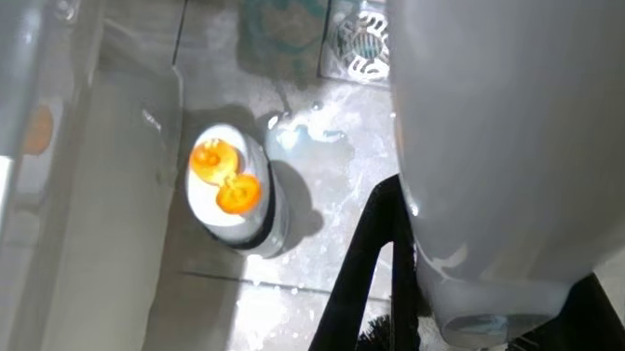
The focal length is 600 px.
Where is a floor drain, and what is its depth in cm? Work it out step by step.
Location: (358, 43)
Edge pixels: (352, 82), (364, 0)
Size in pixels = √((364 − 352)² + (82 − 0)²) = 83 px
True size ≈ 9.9 cm
Distance from the camera = focal length × true size ÷ size in pixels = 600 × 9.9 ÷ 83 = 71.6 cm
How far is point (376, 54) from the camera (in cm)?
70.4
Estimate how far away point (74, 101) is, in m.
0.280
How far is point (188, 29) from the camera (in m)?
0.675
